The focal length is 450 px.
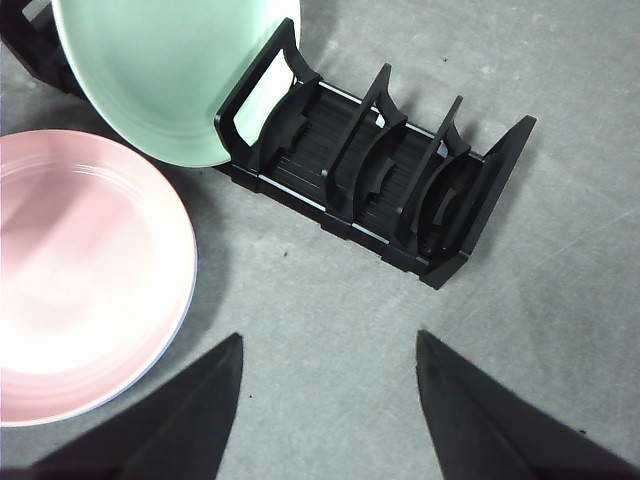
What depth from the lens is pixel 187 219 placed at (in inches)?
12.99

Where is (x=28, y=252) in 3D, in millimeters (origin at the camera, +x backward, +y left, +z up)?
(-333, 220, -10)

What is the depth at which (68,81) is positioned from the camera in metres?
0.374

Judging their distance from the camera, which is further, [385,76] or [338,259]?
[338,259]

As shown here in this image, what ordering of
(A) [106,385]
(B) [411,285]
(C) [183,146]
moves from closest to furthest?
(A) [106,385]
(C) [183,146]
(B) [411,285]

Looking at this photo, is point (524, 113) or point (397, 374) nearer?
point (397, 374)

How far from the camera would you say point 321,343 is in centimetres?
33.5

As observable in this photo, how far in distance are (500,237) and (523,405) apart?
0.302 m

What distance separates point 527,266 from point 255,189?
0.222 m

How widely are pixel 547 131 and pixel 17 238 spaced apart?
0.436 meters

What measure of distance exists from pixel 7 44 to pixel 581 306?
0.498m

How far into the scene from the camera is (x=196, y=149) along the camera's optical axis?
0.331 metres

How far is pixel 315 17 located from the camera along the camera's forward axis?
43.7 cm

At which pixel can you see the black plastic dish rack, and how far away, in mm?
(385, 184), 336 mm

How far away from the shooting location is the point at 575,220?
14.59 inches

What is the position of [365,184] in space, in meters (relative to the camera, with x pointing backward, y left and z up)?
(-0.323, -0.027, 0.039)

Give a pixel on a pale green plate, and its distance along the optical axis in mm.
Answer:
(171,70), 321 mm

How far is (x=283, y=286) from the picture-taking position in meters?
0.348

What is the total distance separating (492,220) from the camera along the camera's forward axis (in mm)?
370
